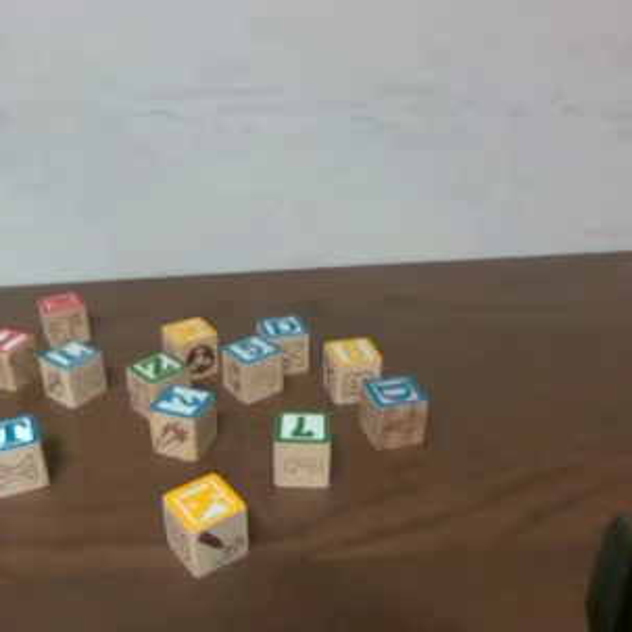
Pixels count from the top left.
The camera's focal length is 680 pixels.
Q1. Which direction on screen, down or up, brings the green-bordered cube at x=159, y=372 to the block at x=201, y=507?
A1. down

Q2. Does the block at x=201, y=507 measure over 20 mm across?
A2. Yes

Q3. To be horizontally centred in the wrist-camera photo, does the block at x=201, y=507 need to move right or left?
A3. right

